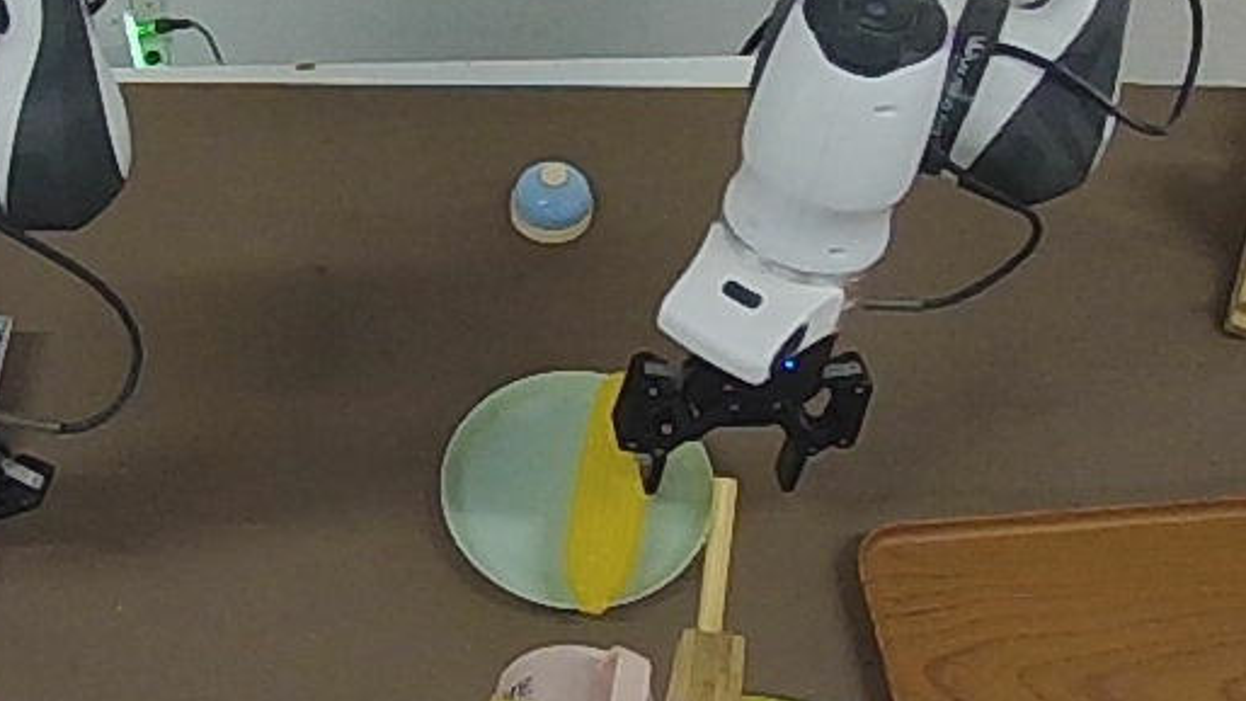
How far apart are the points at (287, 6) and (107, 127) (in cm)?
126.3
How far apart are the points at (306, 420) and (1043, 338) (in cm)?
54.2
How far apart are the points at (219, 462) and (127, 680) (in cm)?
16.6
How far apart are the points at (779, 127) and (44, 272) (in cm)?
62.7
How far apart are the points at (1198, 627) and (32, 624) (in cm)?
75.0
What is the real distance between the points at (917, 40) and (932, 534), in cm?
41.0
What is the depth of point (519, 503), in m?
1.011
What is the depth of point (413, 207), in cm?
116.9
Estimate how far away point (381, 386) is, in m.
1.067
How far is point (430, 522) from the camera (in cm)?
100.2
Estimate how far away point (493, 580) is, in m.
0.972
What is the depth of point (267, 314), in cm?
110.3
